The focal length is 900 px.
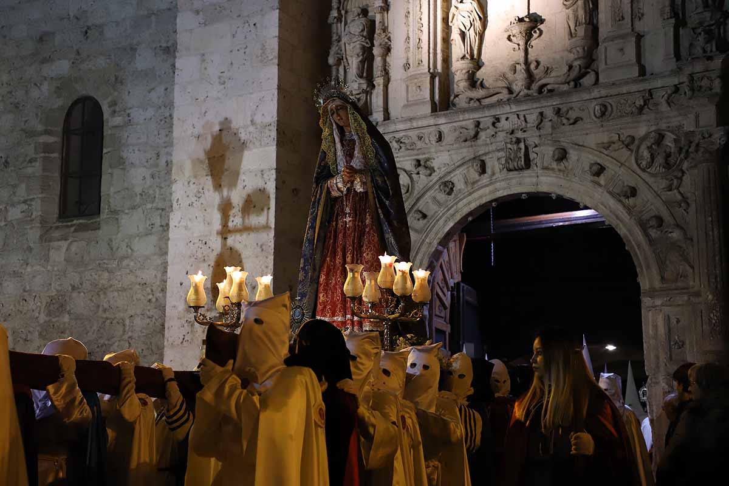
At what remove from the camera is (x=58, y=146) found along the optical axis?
11.2m

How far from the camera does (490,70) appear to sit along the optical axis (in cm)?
887

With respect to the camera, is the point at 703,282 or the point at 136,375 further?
the point at 703,282

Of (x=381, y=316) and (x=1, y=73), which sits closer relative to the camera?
(x=381, y=316)

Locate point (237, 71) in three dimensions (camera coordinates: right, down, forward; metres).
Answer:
(-1.28, -1.73, 9.13)

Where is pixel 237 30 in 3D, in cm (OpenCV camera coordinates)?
(-129, -217, 920)

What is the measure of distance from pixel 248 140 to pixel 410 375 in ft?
16.0

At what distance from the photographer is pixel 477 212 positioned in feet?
28.7

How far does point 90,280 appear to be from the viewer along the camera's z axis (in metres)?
10.8

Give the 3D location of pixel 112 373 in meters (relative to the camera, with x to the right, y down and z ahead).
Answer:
(-0.98, 0.51, 3.52)

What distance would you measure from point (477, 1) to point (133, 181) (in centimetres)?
454

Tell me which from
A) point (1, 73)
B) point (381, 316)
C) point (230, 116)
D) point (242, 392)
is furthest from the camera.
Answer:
point (1, 73)

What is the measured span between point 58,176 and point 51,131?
22.5 inches

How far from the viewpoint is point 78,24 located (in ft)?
37.2

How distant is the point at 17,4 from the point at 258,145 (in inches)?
194

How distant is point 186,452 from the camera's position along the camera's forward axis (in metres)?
3.97

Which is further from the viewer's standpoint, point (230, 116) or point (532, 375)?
point (230, 116)

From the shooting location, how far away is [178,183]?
929 cm

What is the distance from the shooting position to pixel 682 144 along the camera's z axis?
7664 mm

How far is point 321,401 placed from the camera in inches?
137

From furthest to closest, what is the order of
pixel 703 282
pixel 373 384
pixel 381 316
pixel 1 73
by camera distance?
pixel 1 73, pixel 703 282, pixel 381 316, pixel 373 384

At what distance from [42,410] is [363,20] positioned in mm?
6493

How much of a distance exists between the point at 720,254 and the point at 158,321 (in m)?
6.09
